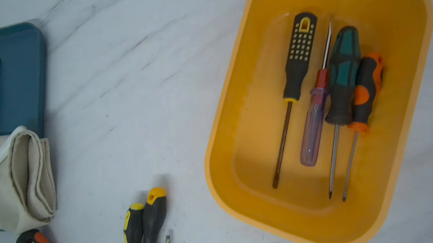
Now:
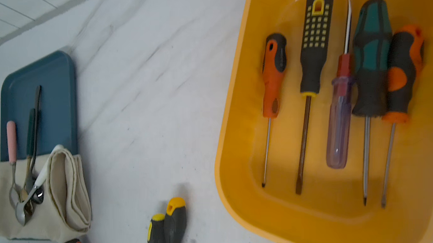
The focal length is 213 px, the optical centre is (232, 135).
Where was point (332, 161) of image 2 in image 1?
[305, 160]
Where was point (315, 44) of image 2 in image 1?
[299, 57]
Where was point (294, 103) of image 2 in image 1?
[277, 106]
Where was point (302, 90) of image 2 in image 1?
[285, 96]
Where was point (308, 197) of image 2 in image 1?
[283, 191]
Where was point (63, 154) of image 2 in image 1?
[28, 137]
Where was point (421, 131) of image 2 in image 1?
[377, 139]
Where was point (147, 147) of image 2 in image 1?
[127, 136]
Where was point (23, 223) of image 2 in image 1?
out of view
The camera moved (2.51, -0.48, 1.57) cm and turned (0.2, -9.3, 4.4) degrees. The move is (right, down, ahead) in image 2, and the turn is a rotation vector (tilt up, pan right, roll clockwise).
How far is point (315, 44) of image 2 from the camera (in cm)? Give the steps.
In image 1: (299, 57)
Lens distortion: small, but non-square pixels can throw off triangulation
Estimated depth ~ 20.4 cm
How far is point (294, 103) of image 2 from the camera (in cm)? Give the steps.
In image 1: (277, 106)
Lens distortion: small
With the camera's turn undone = (277, 106) rotated by (-0.2, 9.3, -4.4) degrees = (312, 100)
Parallax in x = 312 - 294 = 18 px
Pixels from centre = 312 - 232 = 80 px
Depth = (focal length * move right - pixels from centre * move ahead) / parallax = (213 * 2.51 - 80 * 1.57) / 18 = (534.63 - 125.6) / 18 = 409.03 / 18 = 22.7 cm
